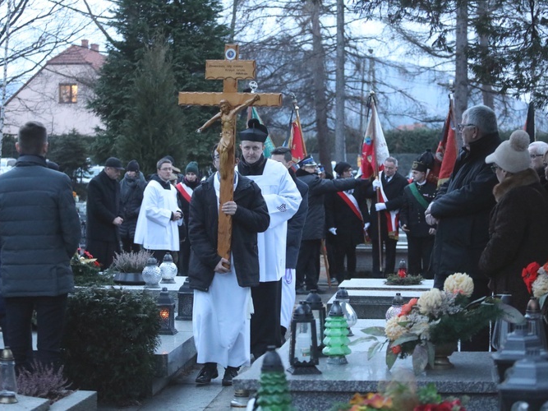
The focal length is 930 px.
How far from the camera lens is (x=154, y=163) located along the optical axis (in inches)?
839

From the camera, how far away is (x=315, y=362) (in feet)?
16.3

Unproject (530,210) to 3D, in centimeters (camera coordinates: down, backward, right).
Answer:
(3, -585, 161)

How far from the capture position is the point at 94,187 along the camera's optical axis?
13101 mm

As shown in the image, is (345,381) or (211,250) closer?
(345,381)

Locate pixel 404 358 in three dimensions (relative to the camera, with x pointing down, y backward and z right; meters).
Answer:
(0.83, -5.07, 0.71)

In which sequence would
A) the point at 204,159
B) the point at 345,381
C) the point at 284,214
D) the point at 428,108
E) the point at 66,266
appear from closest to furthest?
the point at 345,381 → the point at 66,266 → the point at 284,214 → the point at 204,159 → the point at 428,108

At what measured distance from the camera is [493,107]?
25107mm

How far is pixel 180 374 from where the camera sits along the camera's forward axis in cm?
866

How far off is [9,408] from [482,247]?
11.1ft

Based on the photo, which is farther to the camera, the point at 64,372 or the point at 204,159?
the point at 204,159

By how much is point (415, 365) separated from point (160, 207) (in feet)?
31.5

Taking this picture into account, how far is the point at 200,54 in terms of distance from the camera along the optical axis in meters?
27.7

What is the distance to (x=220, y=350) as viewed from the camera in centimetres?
781

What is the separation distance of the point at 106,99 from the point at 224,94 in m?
20.7

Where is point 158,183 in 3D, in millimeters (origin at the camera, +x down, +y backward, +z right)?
(-327, -14041, -1727)

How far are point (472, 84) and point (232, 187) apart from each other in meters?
15.5

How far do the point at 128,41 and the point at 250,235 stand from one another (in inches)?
838

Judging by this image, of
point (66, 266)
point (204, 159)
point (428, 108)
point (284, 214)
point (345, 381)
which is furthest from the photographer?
point (428, 108)

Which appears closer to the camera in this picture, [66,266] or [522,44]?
[66,266]

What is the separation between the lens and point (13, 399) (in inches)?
214

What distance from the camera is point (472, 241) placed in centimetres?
667

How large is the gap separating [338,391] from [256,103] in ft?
12.4
